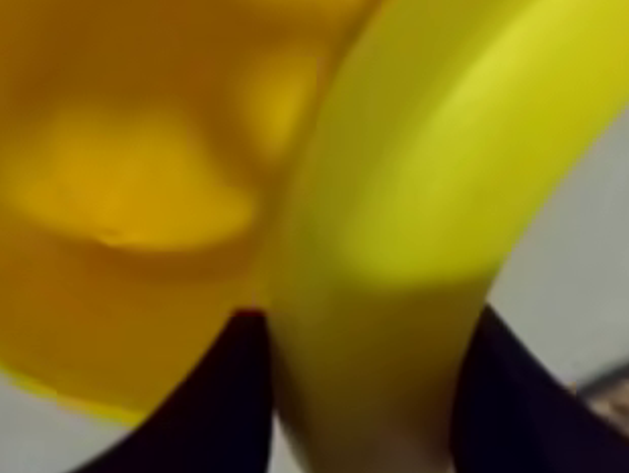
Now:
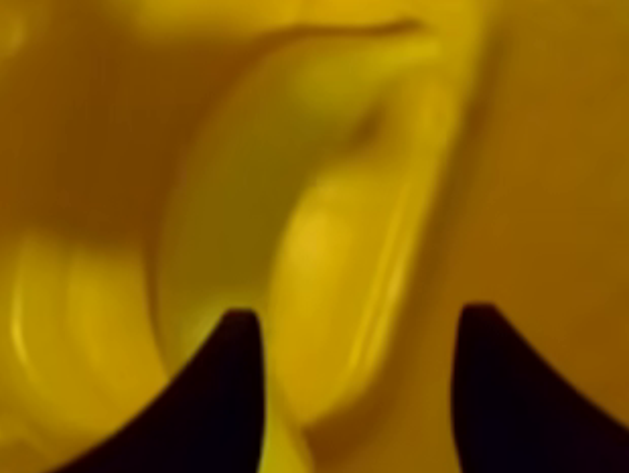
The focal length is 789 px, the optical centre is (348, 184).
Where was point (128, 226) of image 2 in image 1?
[106, 72]
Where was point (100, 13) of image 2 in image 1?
out of view
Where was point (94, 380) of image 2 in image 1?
[58, 181]
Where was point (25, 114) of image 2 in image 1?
out of view
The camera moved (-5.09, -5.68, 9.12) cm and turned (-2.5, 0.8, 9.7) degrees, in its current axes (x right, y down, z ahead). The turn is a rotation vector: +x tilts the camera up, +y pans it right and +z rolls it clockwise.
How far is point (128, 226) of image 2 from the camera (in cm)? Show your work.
In image 1: (106, 72)
Lens distortion: too large to triangulate
Estimated depth ≈ 23.5 cm
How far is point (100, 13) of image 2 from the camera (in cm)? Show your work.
In image 1: out of view, so can't triangulate
Estimated depth ≈ 21.8 cm
